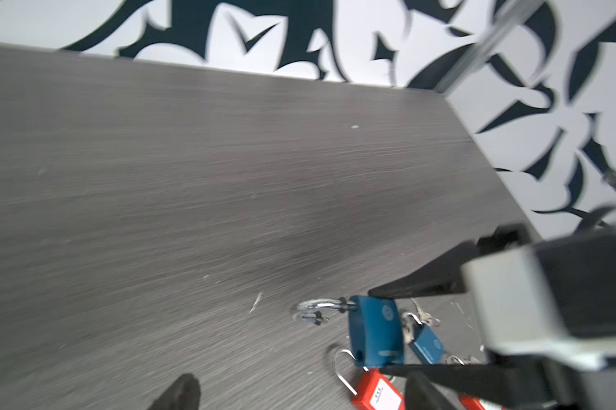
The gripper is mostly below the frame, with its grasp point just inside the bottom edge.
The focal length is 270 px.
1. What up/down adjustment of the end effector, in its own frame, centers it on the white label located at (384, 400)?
7.0 inches down.
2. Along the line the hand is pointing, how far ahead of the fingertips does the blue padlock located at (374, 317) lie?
3.4 inches.
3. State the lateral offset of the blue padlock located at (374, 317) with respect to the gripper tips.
2.2 inches right.
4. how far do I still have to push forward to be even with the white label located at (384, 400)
4.5 inches.
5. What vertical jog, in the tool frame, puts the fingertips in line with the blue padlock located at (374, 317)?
1.9 inches down.
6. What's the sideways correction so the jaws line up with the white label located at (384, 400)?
3.5 inches right.
